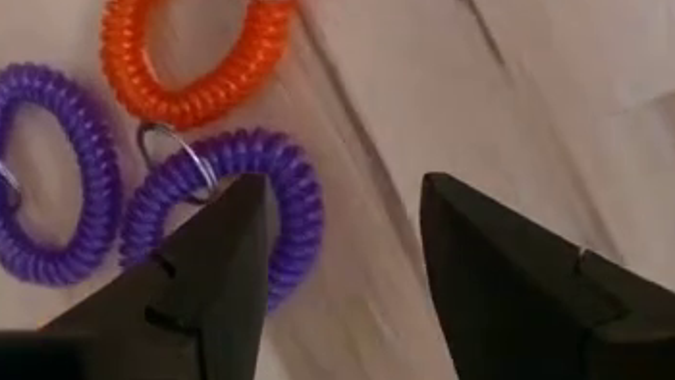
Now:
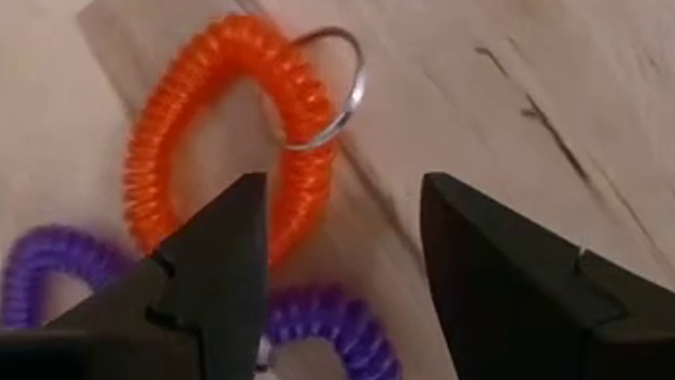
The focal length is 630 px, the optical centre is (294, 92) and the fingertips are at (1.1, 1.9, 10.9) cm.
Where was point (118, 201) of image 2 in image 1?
[94, 41]
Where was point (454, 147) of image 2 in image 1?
[392, 23]
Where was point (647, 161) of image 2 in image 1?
[548, 45]
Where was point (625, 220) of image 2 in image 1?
[530, 100]
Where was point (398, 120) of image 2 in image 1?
out of view
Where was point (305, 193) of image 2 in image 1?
[264, 40]
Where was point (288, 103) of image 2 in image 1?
out of view
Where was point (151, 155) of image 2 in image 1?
[131, 1]
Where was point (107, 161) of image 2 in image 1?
[88, 5]
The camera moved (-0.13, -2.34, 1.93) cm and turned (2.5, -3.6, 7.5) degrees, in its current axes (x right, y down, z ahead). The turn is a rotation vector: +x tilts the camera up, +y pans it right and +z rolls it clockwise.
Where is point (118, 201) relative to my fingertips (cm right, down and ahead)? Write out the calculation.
In image 1: (94, 41)
Lens distortion: small
Without the rotation = (94, 41) rotated by (-2.5, 3.6, -7.5) degrees = (134, 93)
Parallax in y = 93 - 201 = -108 px
Pixels from centre = 93 - 92 = 1 px
Depth = (focal length · move down - pixels from centre · move ahead) / parallax = (630 · (-2.34) - 1 · 1.93) / (-108) = (-1474.2 - 1.93) / (-108) = -1476.13 / (-108) = 13.7 cm
Right of the camera = (x - centre x) · depth / focal length = (118 - 294) · 13.7 / 630 = -3.8 cm
Down from the camera = (y - centre y) · depth / focal length = (201 - 92) · 13.7 / 630 = 2.4 cm
Offset = (right, down, depth) - fingertips = (-3.8, 2.4, 13.7) - (1.1, 1.9, 10.9) = (-4.9, 0.5, 2.8) cm
Is that point where the fingertips would close? no
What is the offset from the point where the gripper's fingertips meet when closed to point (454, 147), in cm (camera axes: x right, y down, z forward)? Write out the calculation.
In image 1: (392, 23)
Lens distortion: small
Without the rotation = (392, 23) rotated by (-2.5, 3.6, -7.5) degrees = (424, 35)
Parallax in y = 35 - 147 = -112 px
Pixels from centre = 35 - 92 = -57 px
Depth = (focal length · move down - pixels from centre · move ahead) / parallax = (630 · (-2.34) - (-57) · 1.93) / (-112) = (-1474.2 - (-110.01)) / (-112) = -1364.19 / (-112) = 12.2 cm
Right of the camera = (x - centre x) · depth / focal length = (454 - 294) · 12.2 / 630 = 3.1 cm
Down from the camera = (y - centre y) · depth / focal length = (147 - 92) · 12.2 / 630 = 1.1 cm
Offset = (right, down, depth) - fingertips = (3.1, 1.1, 12.2) - (1.1, 1.9, 10.9) = (2.0, -0.8, 1.3) cm
Is that point where the fingertips would close? maybe
